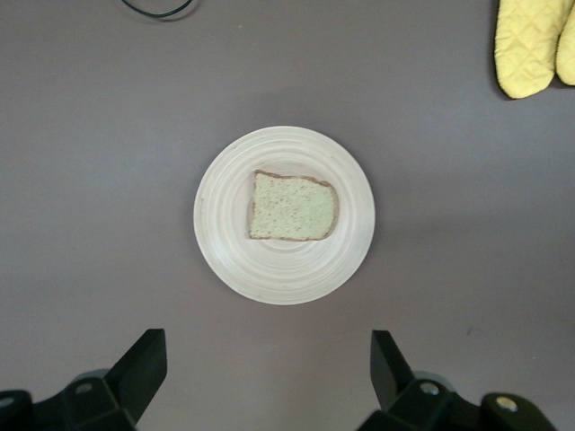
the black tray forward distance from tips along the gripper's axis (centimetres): black tray not found
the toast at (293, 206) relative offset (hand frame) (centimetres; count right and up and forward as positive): 1.5, 4.6, 43.2
